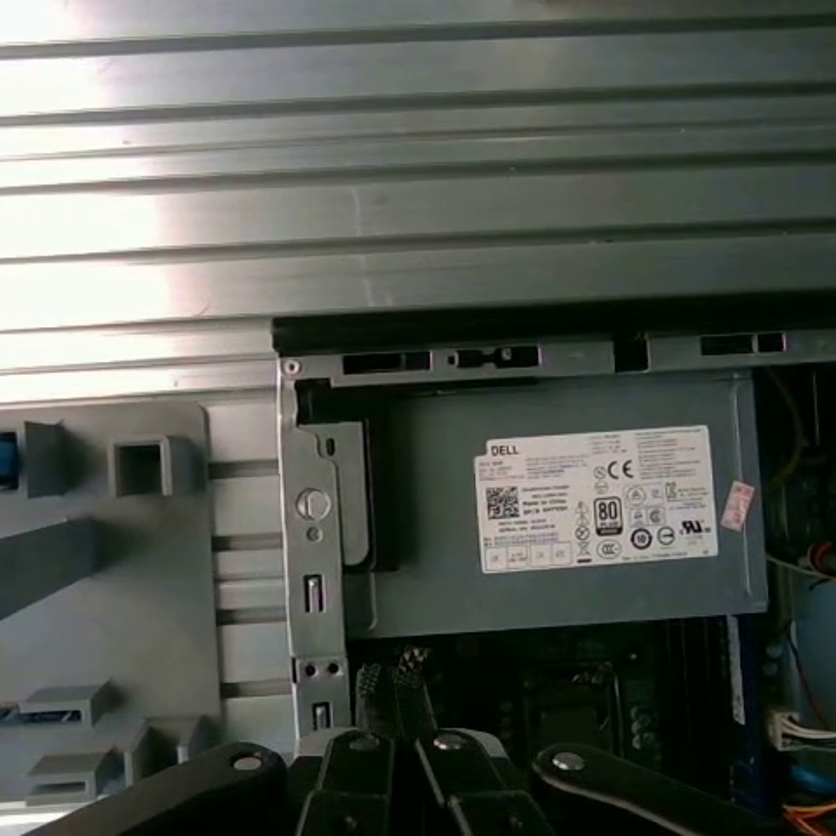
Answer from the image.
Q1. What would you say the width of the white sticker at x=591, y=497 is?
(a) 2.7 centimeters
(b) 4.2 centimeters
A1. (b)

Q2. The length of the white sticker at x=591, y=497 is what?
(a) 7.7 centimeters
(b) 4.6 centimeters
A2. (a)

